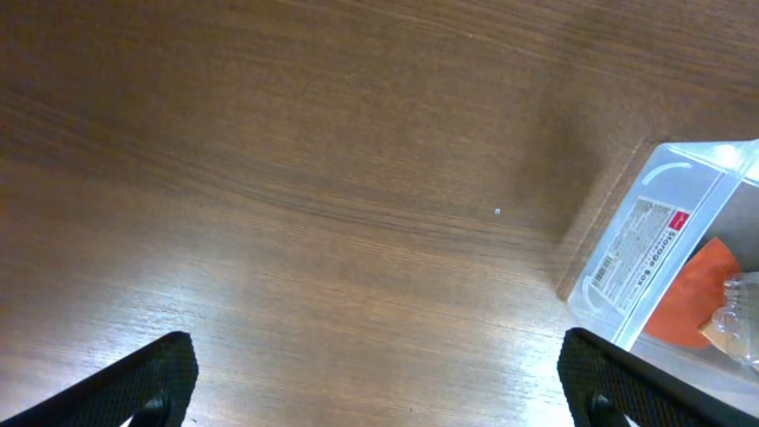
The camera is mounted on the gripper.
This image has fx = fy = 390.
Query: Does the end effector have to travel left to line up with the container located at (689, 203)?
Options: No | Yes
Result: No
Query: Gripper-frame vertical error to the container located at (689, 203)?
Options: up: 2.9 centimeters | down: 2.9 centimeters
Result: down: 2.9 centimeters
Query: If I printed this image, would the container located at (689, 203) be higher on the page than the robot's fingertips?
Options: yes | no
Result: yes
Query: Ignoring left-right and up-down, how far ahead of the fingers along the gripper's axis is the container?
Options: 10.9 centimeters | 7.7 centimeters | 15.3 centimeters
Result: 15.3 centimeters
